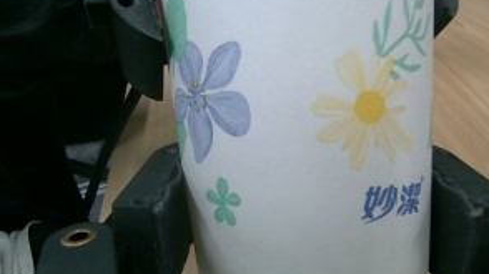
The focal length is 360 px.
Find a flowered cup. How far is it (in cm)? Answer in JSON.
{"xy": [300, 25], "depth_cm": 5.9}
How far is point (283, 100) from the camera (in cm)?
6.2
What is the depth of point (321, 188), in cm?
6.5
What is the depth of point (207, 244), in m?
0.076
